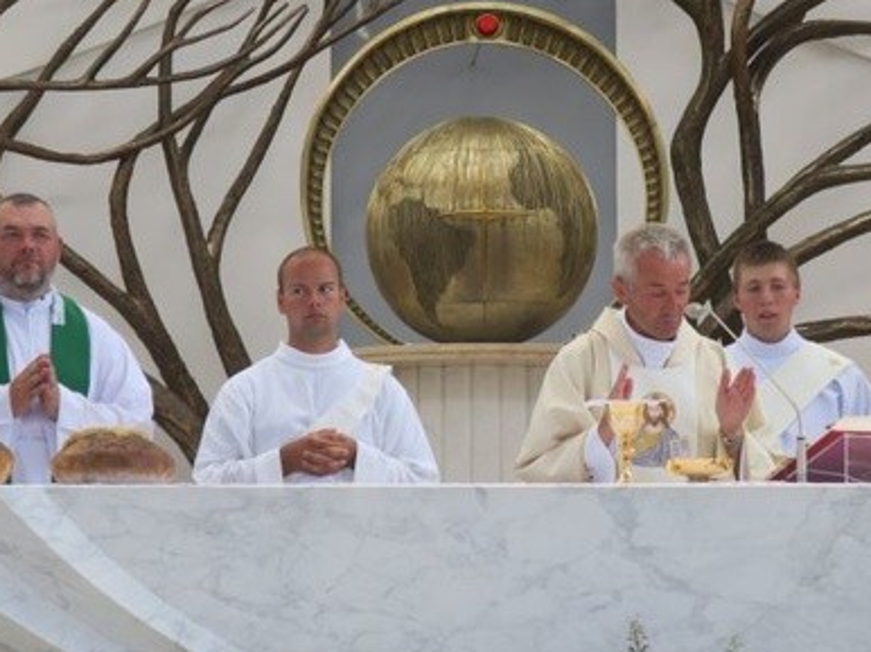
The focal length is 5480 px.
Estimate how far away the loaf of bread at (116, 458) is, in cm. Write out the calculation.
Edge pixels: (52, 460), (177, 460)
Real size ≈ 22.7 cm
Apparent size = 177 - 52 = 125 px
Distance from the camera = focal length * real size / apparent size = 5480 * 22.7 / 125 = 995.2 cm
